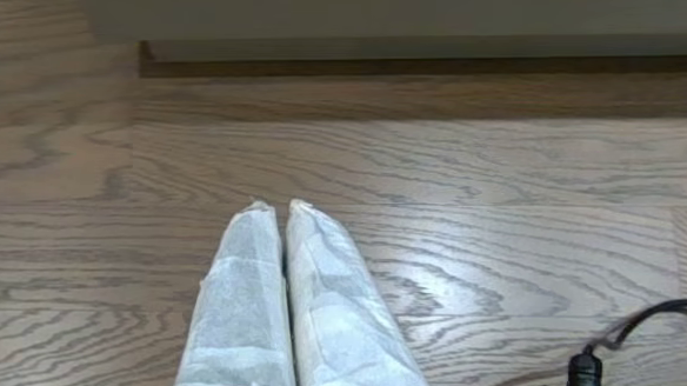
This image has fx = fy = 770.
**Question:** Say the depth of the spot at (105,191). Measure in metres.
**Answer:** 0.871 metres

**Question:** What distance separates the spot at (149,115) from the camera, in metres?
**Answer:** 0.907 metres

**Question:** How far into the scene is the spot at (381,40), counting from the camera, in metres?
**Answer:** 0.895 metres

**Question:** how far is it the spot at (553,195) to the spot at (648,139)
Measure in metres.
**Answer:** 0.133 metres

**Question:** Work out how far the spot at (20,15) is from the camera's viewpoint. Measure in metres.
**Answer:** 0.931 metres

